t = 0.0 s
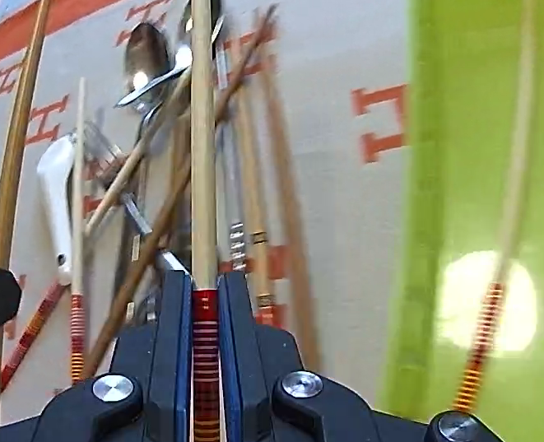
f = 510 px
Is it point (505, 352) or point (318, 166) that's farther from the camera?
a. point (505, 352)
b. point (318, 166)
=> b
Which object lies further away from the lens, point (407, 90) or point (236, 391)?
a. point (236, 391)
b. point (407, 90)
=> b
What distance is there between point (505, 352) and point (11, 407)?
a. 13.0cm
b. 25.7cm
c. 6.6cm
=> b
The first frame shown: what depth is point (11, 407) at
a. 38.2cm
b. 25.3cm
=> b
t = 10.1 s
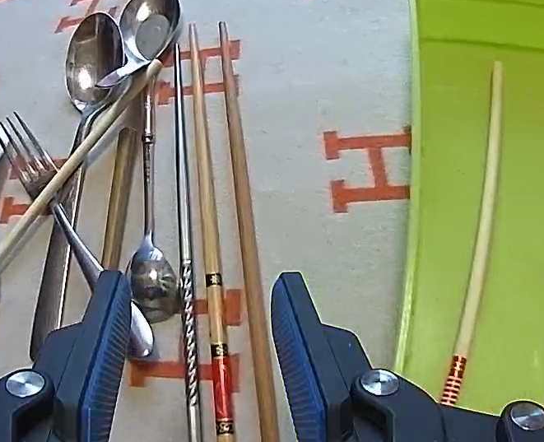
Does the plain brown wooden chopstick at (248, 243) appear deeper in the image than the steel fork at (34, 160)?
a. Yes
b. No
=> b
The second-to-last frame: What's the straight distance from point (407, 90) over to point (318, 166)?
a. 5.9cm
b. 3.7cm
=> a
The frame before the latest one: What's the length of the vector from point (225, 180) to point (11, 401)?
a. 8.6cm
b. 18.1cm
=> b
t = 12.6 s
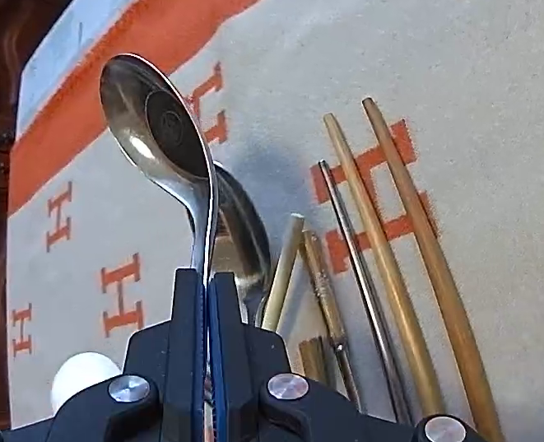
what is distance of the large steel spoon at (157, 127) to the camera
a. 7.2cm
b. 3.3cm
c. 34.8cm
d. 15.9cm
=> d
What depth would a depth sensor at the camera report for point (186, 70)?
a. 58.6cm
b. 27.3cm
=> b
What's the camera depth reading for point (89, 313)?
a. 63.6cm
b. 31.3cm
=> b
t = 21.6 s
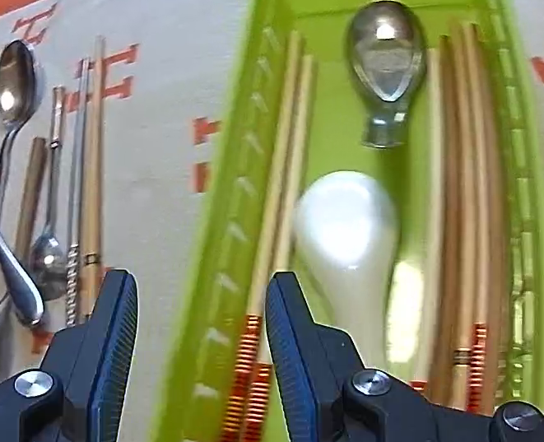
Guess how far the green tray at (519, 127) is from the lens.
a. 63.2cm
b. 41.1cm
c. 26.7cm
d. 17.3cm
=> d
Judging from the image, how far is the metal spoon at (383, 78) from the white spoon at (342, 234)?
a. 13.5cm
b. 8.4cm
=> b
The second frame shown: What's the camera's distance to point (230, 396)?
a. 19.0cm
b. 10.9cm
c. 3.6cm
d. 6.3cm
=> a
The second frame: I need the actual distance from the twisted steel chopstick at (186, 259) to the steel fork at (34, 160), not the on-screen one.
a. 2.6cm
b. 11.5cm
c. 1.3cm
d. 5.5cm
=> b
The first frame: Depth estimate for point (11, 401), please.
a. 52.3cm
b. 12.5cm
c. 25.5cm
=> c
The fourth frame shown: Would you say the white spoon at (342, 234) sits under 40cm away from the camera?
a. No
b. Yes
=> b
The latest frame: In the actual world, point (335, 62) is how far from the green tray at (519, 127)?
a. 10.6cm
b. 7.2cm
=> a
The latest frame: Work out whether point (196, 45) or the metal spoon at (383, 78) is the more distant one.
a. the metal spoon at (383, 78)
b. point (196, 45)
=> b
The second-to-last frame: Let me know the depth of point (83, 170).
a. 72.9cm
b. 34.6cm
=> b
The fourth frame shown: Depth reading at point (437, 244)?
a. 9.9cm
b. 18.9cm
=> b
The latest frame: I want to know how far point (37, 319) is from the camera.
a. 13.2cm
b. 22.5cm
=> b
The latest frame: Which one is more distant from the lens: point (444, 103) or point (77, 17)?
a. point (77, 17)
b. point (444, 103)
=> a
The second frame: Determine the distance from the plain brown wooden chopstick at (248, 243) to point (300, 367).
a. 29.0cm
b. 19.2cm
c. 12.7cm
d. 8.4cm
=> c
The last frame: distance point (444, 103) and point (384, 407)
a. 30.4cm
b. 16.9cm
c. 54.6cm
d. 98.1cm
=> b
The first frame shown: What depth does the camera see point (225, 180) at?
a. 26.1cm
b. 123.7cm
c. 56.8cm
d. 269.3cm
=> a
